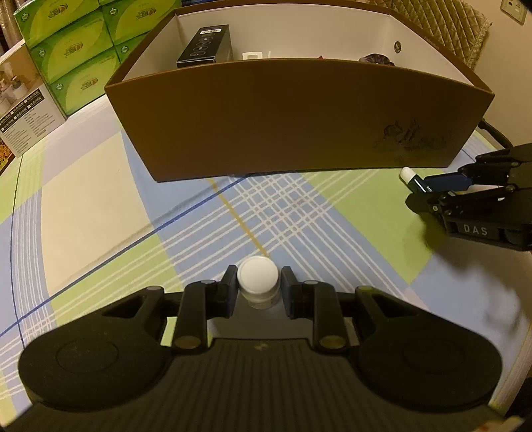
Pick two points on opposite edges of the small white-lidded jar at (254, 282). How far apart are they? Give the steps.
Real span ≈ 2.2 cm
Endpoints: (239, 283), (278, 281)
Apparent span = √((278 − 239)² + (283 − 281)²) = 39 px
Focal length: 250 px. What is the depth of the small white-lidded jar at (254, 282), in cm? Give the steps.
Distance = focal length × real span ÷ apparent span = 250 × 2.2 ÷ 39 = 14.1 cm
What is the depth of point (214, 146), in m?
0.20
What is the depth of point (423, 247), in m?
0.19
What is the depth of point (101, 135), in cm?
28.6
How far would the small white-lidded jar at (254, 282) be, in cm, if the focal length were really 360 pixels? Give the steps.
Distance = focal length × real span ÷ apparent span = 360 × 2.2 ÷ 39 = 20.3 cm
